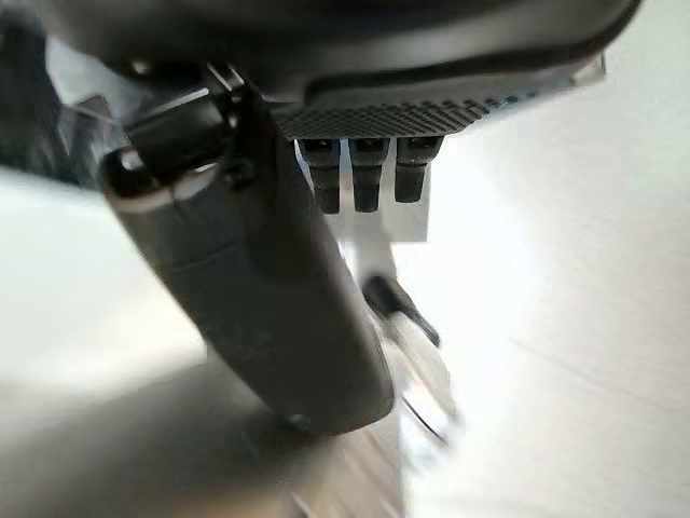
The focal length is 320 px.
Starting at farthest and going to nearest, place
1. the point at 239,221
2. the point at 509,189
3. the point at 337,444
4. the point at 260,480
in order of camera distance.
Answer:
the point at 509,189 → the point at 337,444 → the point at 260,480 → the point at 239,221

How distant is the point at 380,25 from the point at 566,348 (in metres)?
0.653

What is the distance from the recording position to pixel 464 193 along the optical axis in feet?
1.909

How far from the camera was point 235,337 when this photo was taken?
6.2 centimetres

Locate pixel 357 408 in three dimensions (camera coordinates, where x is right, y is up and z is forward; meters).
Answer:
(0.003, -0.038, 0.089)

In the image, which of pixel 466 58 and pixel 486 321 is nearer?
pixel 466 58

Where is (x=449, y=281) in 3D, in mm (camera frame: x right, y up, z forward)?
(186, -23, 584)

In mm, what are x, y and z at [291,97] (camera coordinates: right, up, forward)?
(-10, 32, 62)

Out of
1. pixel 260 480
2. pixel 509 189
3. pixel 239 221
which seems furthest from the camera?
pixel 509 189

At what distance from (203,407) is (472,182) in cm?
59.1

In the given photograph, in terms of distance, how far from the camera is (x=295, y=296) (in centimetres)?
6.1

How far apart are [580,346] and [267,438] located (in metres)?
0.636

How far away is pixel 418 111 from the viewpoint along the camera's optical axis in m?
0.072

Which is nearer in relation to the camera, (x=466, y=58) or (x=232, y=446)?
(x=466, y=58)

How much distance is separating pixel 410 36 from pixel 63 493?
3.69 inches

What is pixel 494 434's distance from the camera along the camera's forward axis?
0.570m

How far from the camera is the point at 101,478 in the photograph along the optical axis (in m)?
0.060

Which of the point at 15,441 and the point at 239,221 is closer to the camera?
the point at 239,221

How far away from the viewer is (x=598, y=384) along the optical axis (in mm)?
547

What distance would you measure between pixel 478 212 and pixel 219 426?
1.913ft

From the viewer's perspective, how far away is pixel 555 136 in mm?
562

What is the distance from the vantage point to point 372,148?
144mm
